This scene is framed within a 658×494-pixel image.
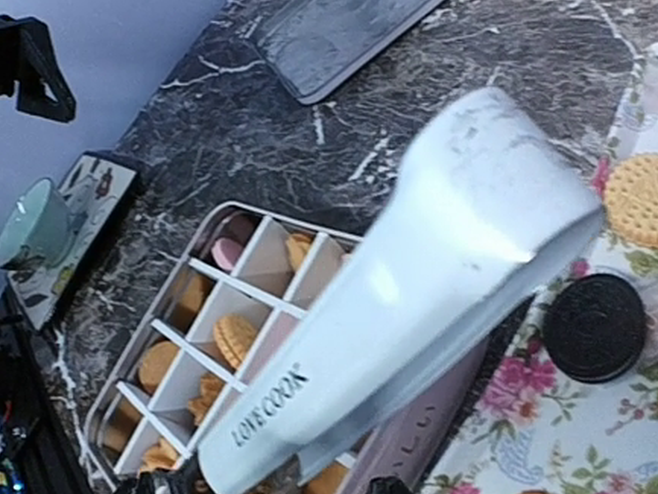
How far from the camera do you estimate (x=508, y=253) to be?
0.066m

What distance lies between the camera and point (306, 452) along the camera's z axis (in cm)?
11.4

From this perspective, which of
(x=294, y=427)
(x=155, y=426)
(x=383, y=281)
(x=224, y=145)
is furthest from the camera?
(x=224, y=145)

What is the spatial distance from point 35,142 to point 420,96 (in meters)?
0.529

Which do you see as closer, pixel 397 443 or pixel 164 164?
pixel 397 443

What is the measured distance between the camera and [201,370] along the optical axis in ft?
0.953

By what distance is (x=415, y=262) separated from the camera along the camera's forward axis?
7.6 cm

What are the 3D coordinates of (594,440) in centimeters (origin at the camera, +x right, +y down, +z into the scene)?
(11.2, 7.9, 18.8)

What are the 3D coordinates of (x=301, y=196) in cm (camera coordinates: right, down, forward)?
(-2.0, -3.6, 37.2)

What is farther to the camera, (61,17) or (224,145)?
(61,17)

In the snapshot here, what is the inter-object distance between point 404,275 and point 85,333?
1.477ft

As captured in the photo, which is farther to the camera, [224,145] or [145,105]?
[145,105]

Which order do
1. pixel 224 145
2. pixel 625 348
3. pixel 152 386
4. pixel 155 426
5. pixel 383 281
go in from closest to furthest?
pixel 383 281 → pixel 625 348 → pixel 155 426 → pixel 152 386 → pixel 224 145

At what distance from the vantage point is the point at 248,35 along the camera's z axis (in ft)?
1.874

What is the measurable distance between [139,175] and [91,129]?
214 millimetres

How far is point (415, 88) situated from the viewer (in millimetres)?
362

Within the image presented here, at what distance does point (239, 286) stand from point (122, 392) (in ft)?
0.365

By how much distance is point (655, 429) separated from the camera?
0.577ft

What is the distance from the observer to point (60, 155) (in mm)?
641

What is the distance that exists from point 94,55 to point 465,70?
523mm

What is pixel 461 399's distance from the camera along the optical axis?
0.229 m

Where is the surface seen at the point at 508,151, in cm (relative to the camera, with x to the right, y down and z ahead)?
(2.5, -1.3, 6.8)

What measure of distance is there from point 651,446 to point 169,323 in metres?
0.277
